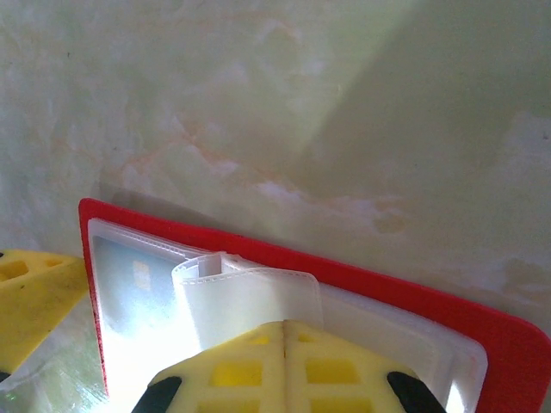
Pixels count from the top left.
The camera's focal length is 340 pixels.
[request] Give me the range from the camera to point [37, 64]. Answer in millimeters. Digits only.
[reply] 148
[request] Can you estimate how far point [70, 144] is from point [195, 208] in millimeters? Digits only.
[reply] 78
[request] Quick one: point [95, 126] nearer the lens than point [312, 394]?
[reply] Nope.
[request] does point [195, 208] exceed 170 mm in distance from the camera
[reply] Nope.
